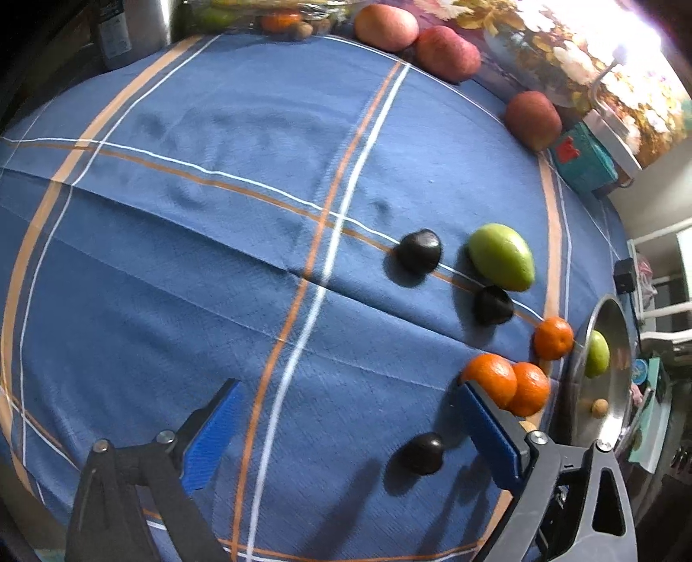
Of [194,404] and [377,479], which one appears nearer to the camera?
[194,404]

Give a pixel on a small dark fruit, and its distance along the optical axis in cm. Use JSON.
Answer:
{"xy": [422, 453], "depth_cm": 12.5}

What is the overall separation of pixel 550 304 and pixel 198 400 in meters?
0.28

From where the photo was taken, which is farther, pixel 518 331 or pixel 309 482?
pixel 518 331

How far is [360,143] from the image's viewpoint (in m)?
0.16

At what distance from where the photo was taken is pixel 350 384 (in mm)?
135

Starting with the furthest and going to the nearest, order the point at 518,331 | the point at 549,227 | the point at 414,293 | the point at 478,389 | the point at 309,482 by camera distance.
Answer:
the point at 549,227
the point at 518,331
the point at 414,293
the point at 309,482
the point at 478,389

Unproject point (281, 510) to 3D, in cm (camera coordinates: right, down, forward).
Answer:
(-3.9, 11.6, 11.2)

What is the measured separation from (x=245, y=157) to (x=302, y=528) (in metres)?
0.23

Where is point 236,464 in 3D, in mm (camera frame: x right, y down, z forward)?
(-59, 83, 111)

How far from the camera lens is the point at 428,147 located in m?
0.18

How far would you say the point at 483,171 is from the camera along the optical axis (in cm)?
18.9

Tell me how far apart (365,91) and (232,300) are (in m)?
0.20

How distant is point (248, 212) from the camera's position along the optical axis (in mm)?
132

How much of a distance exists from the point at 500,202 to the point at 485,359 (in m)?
0.14

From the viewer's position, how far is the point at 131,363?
10.2 centimetres

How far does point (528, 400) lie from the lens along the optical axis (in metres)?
0.14

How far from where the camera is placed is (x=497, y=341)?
0.551 ft
